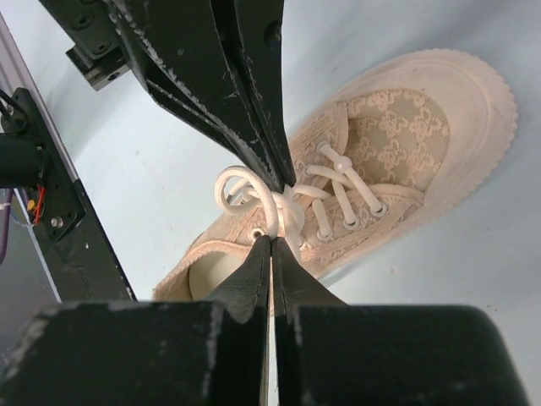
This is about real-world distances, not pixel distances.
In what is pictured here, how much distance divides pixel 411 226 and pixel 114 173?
304mm

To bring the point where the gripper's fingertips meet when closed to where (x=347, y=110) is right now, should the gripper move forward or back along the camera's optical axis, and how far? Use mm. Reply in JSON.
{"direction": "forward", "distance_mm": 35}

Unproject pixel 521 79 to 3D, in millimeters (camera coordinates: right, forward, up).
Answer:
(140, 186, 71)

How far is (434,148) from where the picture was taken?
16.6 cm

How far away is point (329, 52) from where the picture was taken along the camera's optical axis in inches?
9.28

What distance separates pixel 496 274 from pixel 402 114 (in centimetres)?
11.4

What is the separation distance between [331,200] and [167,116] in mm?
201

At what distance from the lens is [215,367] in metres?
0.035

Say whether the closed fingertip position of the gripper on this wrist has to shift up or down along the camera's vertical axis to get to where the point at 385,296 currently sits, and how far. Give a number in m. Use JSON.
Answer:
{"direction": "down", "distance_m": 0.047}

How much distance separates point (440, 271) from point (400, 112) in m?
0.107

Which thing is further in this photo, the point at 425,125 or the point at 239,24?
the point at 425,125

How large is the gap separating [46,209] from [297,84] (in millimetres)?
349

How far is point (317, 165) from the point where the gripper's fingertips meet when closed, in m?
0.062

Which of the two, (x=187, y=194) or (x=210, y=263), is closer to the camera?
(x=210, y=263)

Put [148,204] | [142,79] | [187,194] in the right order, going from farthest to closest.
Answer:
[148,204] > [187,194] > [142,79]

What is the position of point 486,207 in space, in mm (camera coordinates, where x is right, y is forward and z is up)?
(128, 198, -2)

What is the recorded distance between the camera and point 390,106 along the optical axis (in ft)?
0.572

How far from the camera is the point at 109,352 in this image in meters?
0.032

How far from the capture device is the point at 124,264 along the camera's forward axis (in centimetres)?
35.7

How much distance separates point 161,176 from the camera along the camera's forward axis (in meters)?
0.322

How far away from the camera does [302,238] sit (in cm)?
18.9

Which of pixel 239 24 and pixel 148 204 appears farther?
pixel 148 204

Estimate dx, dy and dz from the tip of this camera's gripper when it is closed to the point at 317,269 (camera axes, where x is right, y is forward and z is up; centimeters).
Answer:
(2.6, 4.3, -2.1)

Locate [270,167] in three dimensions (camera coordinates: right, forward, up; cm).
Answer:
(-0.1, 14.9, 1.6)

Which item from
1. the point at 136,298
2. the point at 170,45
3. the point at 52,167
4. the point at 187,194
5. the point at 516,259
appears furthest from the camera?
the point at 52,167

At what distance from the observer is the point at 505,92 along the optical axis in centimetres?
15.8

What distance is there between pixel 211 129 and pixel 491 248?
178mm
